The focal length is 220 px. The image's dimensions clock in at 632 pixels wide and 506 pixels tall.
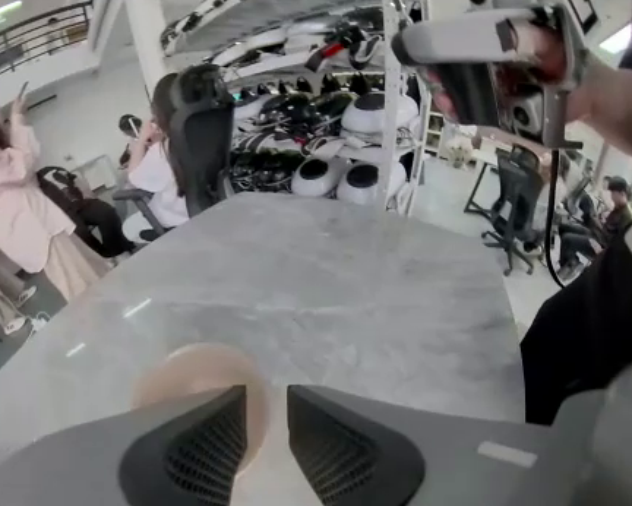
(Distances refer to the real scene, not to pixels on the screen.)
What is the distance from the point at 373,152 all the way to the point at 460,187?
3451mm

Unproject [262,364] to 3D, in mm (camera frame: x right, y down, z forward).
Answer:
(-55, 122, 217)

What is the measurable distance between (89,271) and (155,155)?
2.049 feet

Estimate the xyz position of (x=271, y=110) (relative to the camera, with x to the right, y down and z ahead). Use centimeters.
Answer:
(-24.7, -91.9, 128.9)

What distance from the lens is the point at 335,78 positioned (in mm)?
1462

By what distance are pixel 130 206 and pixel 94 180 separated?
12.470 ft

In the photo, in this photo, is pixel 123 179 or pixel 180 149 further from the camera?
pixel 123 179

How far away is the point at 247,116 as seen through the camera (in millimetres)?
1404

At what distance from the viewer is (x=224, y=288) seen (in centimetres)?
30.7

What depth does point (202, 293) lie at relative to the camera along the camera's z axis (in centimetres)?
29.8

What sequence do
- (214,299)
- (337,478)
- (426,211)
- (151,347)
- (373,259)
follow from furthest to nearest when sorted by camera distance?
(426,211), (373,259), (214,299), (151,347), (337,478)

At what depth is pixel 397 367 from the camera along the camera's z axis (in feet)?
0.73

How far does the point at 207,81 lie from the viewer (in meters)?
0.73

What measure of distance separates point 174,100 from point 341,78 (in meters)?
1.29

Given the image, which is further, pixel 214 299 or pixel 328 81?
pixel 328 81

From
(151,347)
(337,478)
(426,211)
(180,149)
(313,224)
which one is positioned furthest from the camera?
(426,211)

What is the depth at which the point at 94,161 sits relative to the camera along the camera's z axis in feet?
10.50

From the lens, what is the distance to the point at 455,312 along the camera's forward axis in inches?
11.17

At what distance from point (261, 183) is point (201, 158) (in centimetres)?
72.1

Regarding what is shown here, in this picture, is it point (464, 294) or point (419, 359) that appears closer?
point (419, 359)

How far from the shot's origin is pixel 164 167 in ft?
2.50

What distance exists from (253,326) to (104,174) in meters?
5.92

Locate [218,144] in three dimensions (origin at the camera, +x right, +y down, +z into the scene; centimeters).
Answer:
(-45.0, -54.7, 96.7)
